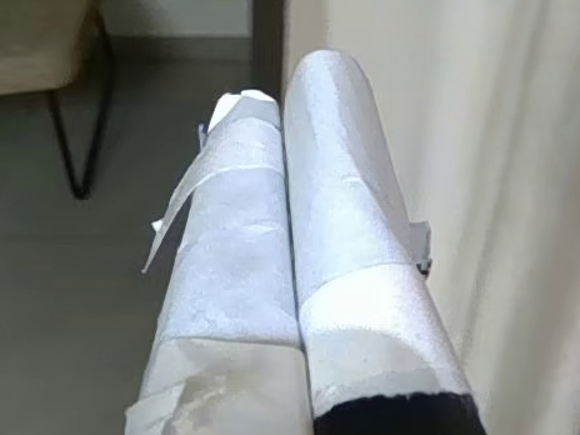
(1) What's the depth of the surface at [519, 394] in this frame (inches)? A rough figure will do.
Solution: It's about 26 inches away.
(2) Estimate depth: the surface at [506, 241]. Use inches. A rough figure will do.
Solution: Roughly 25 inches from the viewpoint.
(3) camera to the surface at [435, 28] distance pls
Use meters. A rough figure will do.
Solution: Close to 0.65 meters.
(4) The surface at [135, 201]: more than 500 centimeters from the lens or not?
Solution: No
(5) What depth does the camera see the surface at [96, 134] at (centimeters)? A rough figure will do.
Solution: The surface at [96, 134] sits about 218 centimeters away.
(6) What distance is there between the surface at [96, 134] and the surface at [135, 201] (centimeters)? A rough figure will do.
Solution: roughly 29 centimeters
